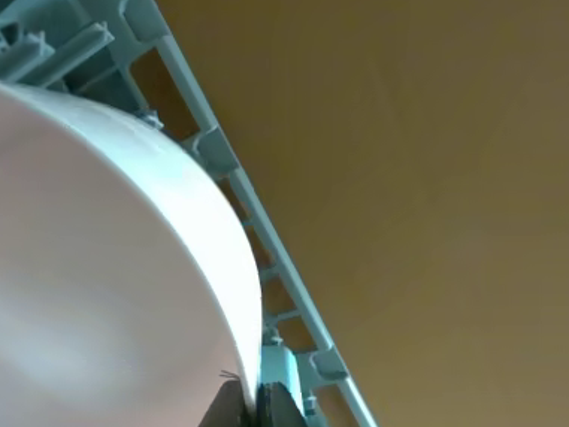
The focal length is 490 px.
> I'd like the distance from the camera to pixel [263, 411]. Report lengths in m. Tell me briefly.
Relative to the camera, pixel [263, 411] sits at a depth of 0.078m.
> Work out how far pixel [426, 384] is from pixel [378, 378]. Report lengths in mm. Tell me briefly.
Measured point to point, pixel [426, 384] and pixel [378, 378] are 53mm apart.
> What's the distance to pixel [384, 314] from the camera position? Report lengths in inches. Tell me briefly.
The camera is separated from pixel [384, 314] by 20.3in.
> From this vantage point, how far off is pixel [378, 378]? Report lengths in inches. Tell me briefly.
Pixel [378, 378] sits 21.8in from the camera.
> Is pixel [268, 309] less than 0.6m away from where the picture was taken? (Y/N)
Y
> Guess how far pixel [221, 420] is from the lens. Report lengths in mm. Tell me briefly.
Pixel [221, 420] is at a depth of 73mm.
